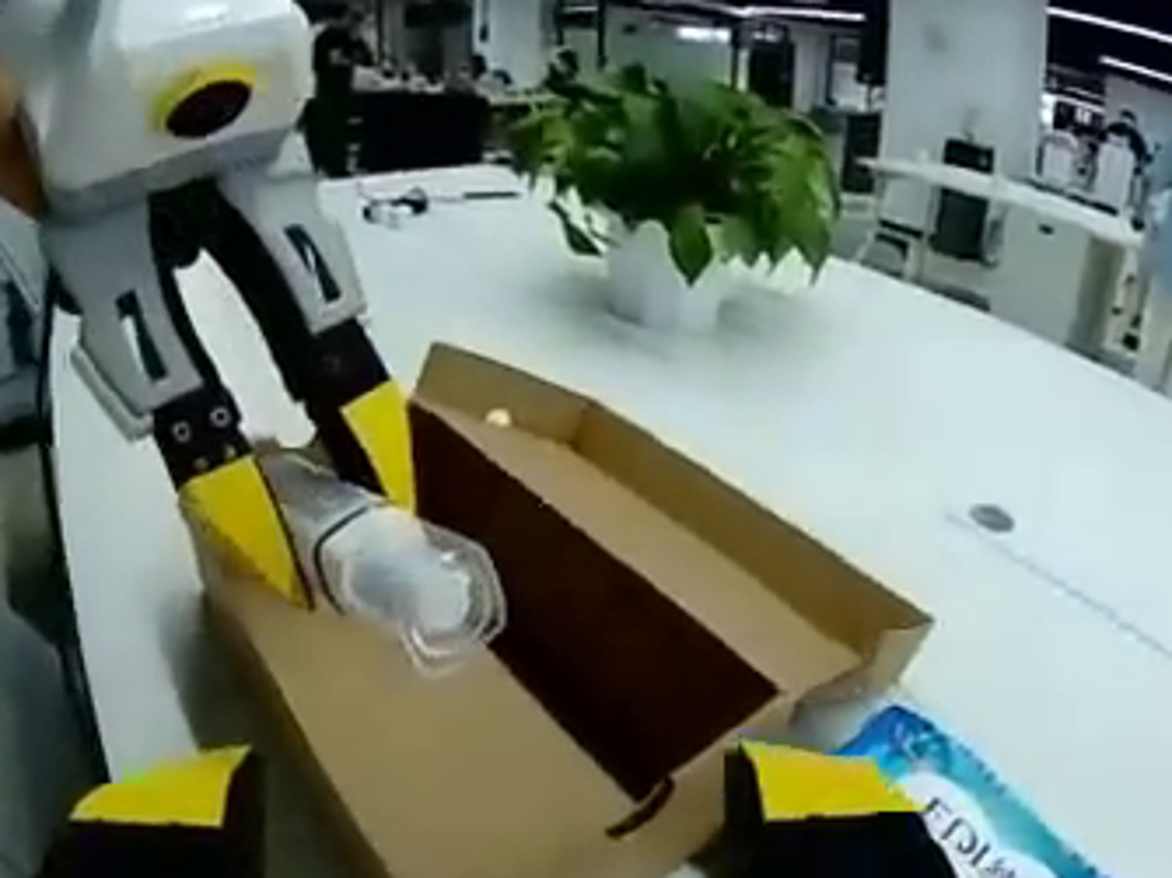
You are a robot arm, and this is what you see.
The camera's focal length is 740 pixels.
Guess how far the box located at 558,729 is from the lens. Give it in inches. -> 13.1 in.
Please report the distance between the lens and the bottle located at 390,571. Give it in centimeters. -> 16.8 cm.
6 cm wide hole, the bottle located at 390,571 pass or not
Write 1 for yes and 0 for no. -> 1
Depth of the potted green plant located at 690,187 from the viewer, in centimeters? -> 69.4 cm.
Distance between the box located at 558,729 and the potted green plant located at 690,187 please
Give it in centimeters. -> 55.8 cm.
